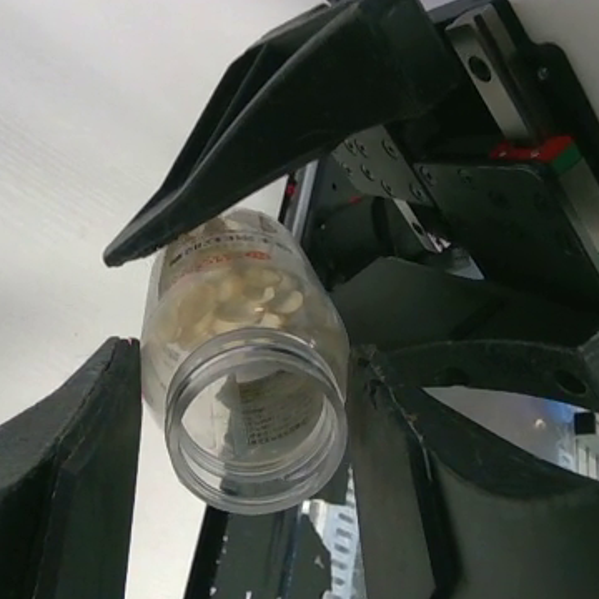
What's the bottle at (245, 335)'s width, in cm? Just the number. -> 4.7
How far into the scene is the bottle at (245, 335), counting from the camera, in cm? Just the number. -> 13.2
